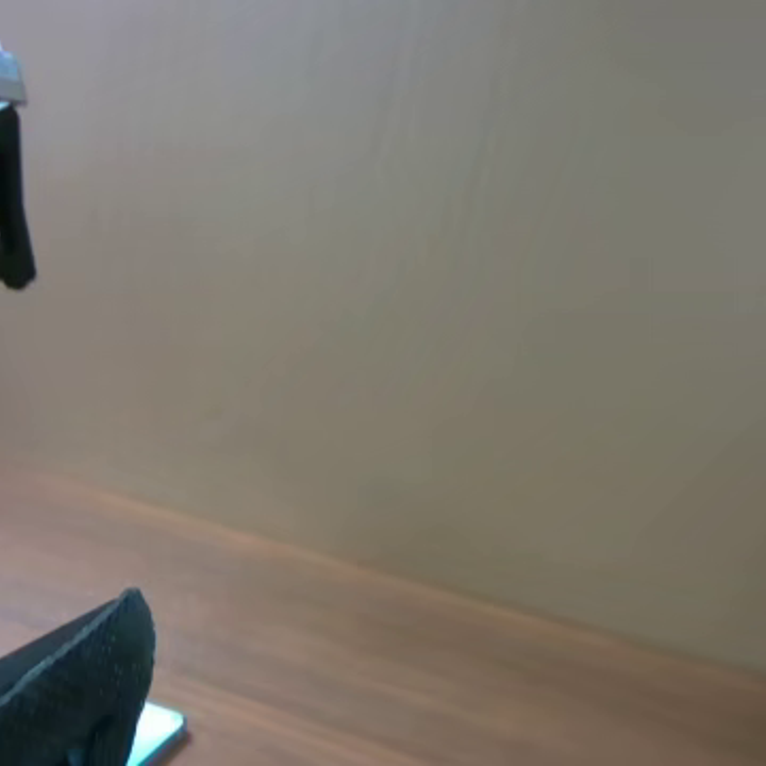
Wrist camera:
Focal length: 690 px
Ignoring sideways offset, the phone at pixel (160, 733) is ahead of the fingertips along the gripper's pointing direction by 22 centimeters.
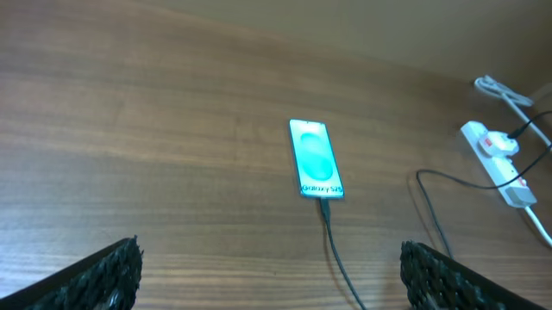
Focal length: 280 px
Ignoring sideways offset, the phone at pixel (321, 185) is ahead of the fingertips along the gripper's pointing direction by 28 centimeters.
